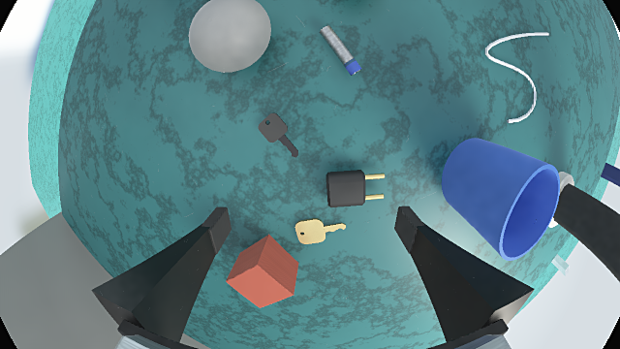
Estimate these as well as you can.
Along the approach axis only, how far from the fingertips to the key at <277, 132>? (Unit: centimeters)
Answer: 6.0
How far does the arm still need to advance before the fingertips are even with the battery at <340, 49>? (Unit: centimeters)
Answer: 5.0
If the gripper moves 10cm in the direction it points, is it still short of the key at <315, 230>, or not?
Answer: No
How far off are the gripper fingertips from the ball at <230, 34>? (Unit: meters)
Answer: 0.126
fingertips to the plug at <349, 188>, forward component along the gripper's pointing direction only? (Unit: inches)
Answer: 1.7
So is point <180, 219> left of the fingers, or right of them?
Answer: left
